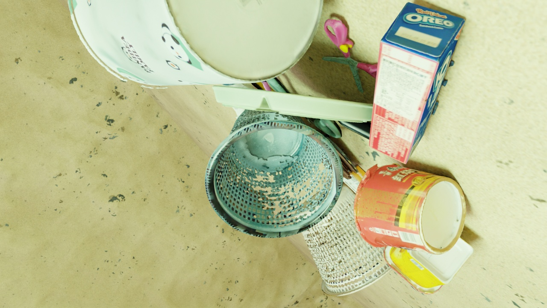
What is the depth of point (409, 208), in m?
0.530
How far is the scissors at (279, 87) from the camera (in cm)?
70.0
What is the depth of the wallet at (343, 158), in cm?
79.6
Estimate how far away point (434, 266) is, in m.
0.614
